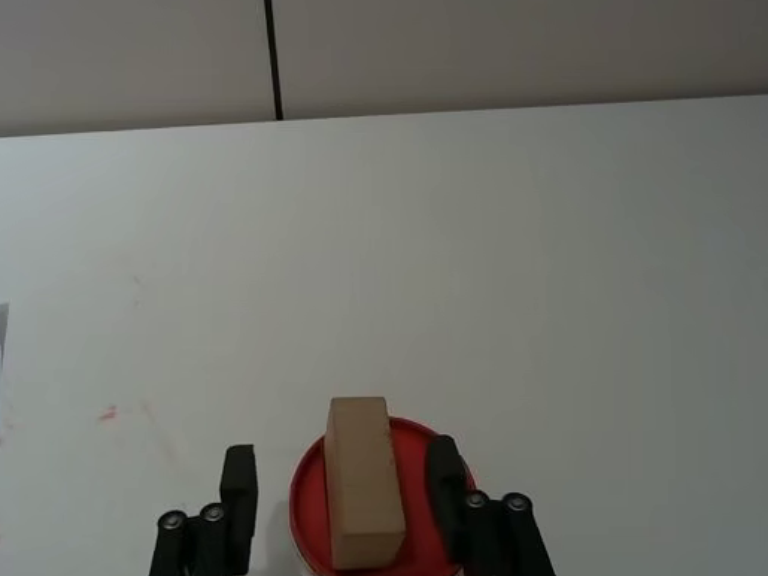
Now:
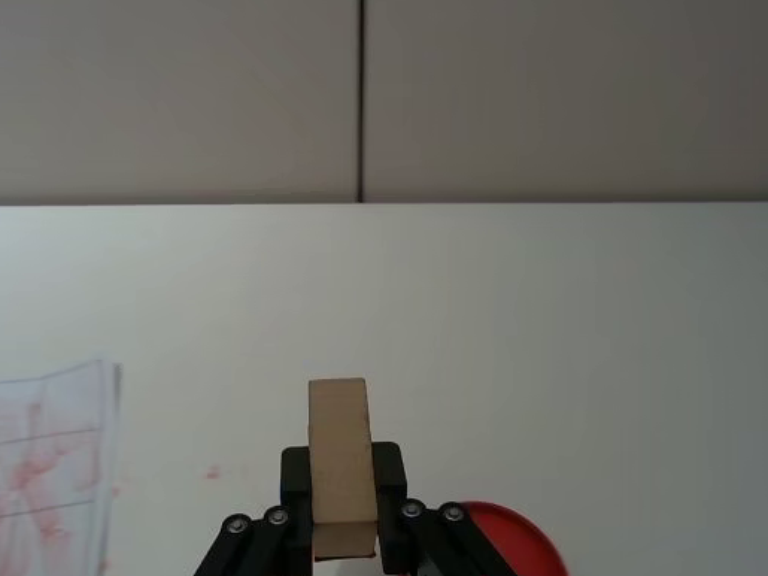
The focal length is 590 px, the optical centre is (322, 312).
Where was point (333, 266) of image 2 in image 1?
[245, 188]
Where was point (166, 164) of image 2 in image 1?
[54, 85]
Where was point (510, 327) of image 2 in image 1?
[436, 242]
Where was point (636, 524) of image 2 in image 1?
[564, 435]
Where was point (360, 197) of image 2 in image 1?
[278, 114]
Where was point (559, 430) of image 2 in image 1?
[486, 344]
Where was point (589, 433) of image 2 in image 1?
[517, 345]
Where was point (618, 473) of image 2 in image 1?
[546, 385]
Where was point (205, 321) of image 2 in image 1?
[102, 254]
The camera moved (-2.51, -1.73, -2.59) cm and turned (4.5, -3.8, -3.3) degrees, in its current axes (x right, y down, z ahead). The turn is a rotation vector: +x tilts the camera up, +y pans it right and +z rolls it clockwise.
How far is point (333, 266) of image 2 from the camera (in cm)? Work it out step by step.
In image 1: (245, 188)
Lens distortion: small
Without the rotation = (245, 188) rotated by (-4.5, 3.8, 3.3) degrees = (291, 233)
Shift in x = 291 − 333 = -42 px
Pixels from centre = 291 − 322 = -31 px
Depth = (focal length × move right − pixels from centre × move ahead) / shift = (590 × (-2.51) − (-31) × (-2.59)) / (-42) = (-1480.9 − 80.29) / (-42) = -1561.19 / (-42) = 37.2 cm
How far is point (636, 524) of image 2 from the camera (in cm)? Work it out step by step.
In image 1: (564, 435)
Lens distortion: small
Without the rotation = (564, 435) rotated by (-4.5, 3.8, 3.3) degrees = (607, 505)
Shift in x = 607 − 636 = -29 px
Pixels from centre = 607 − 322 = 285 px
Depth = (focal length × move right − pixels from centre × move ahead) / shift = (590 × (-2.51) − 285 × (-2.59)) / (-29) = (-1480.9 − (-738.15)) / (-29) = -742.75 / (-29) = 25.6 cm
